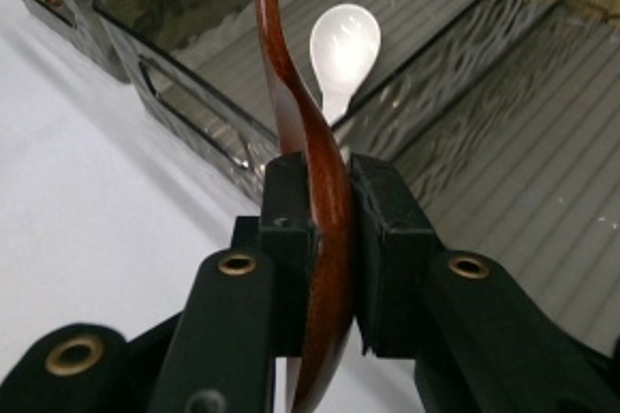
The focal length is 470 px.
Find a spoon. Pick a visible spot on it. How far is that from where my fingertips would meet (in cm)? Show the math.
Where the fingertips would meet: pixel (316, 183), depth ≈ 11.2 cm
Spoon: pixel (345, 43), depth ≈ 28.1 cm
Ahead = object depth − fingertip depth = 28.1 − 11.2 = 16.9 cm
Right of the fingertips ≈ 3.1 cm
Down from the fingertips ≈ -7.5 cm
Total distance = √(ahead² + right² + down²) = √(16.9² + 3.1² + (-7.5)²) = 18.7 cm
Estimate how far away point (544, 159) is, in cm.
23.5
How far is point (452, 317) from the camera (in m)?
0.060
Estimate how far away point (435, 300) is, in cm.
6.5
